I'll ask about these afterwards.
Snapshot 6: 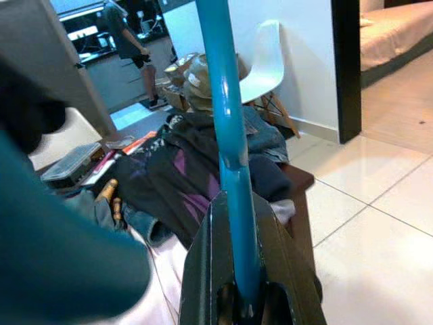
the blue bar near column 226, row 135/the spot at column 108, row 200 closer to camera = The blue bar near column 226, row 135
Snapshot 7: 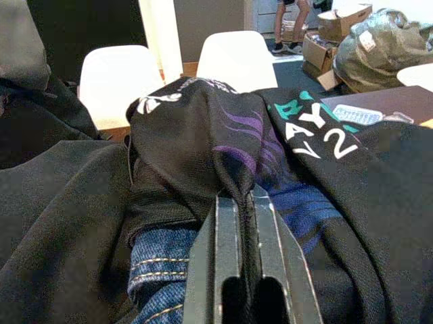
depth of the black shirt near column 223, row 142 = 10.4 centimeters
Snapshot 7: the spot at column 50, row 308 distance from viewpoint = 9.1 centimeters
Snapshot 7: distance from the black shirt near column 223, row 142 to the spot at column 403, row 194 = 7.0 centimeters
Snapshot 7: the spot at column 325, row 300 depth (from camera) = 8.3 centimeters
